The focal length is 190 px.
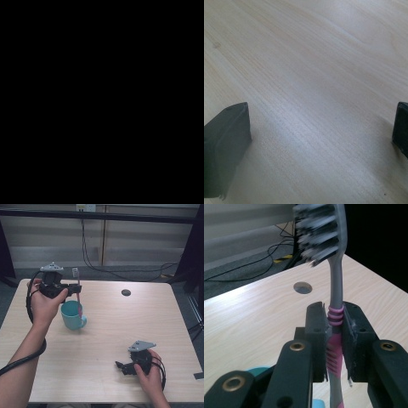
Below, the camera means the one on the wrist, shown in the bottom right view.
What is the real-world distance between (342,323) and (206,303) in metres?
0.383

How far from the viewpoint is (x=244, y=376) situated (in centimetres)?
6.2

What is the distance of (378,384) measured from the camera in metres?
0.070

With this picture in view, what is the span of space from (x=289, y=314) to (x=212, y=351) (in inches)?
6.44

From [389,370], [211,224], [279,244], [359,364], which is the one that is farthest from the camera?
[279,244]

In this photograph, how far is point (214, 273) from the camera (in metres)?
1.476

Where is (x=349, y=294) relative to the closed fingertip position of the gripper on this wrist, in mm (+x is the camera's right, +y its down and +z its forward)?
(104, -39, 382)

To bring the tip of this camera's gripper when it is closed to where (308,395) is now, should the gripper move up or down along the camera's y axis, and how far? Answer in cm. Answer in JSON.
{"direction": "down", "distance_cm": 1.8}

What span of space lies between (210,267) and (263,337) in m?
1.383

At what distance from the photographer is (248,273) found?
60.81 inches

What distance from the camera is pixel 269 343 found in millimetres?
357

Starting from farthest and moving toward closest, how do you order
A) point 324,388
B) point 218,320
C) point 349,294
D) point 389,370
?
point 349,294 > point 218,320 > point 324,388 > point 389,370

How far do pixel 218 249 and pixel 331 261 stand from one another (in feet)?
6.026

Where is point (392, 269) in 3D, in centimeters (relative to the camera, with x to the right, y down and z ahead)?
(36.7, -15.4, 76.6)

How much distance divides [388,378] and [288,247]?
2007 mm

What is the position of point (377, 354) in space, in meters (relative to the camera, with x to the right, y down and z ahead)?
(0.027, 0.018, 0.068)

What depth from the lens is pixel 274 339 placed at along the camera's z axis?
36.5cm

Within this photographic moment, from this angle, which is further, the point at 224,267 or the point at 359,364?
the point at 224,267

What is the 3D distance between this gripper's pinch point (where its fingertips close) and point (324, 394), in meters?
0.237

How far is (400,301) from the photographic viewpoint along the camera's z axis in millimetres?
508

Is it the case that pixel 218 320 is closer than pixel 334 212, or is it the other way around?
pixel 334 212

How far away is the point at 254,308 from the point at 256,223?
4.442 ft

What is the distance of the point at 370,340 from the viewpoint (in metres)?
0.077

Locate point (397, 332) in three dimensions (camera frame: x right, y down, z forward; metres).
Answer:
(0.215, 0.063, 0.423)

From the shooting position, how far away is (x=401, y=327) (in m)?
0.436

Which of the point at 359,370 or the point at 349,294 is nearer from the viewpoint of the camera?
the point at 359,370

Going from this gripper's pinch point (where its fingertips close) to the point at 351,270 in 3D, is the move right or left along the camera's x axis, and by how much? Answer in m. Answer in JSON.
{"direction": "right", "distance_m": 0.130}
